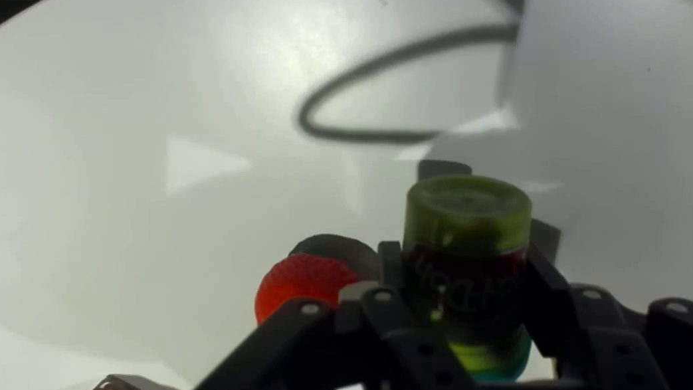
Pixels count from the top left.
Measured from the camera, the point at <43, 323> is 27.3 cm away.
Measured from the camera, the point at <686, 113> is 16.4 cm away.
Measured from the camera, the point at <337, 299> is 18.5 cm away.
